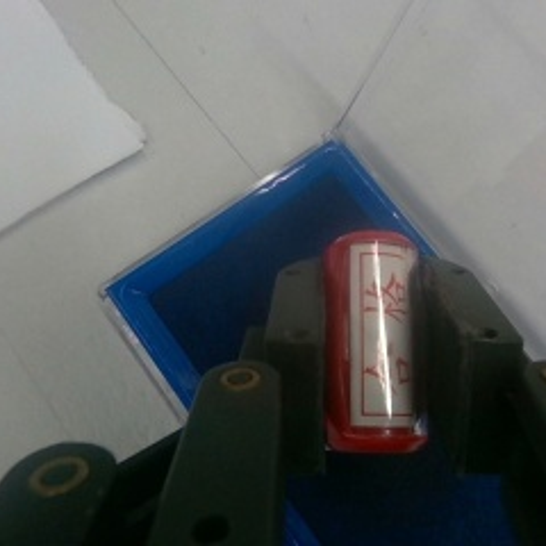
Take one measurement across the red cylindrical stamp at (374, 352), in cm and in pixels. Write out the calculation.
Actual size: about 4.0 cm
Edges: (371, 232), (378, 450)
Size in pixels = sqrt((378 - 371)^2 + (450 - 232)^2) = 218 px
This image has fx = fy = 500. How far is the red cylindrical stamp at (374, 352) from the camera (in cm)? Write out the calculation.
Depth = focal length * actual size / size in pixels = 500 * 4.0 / 218 = 9.2 cm
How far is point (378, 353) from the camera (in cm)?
8.7
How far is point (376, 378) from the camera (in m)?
0.09
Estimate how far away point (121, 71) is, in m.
0.17
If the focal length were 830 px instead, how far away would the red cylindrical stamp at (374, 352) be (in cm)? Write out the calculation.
Depth = focal length * actual size / size in pixels = 830 * 4.0 / 218 = 15.2 cm
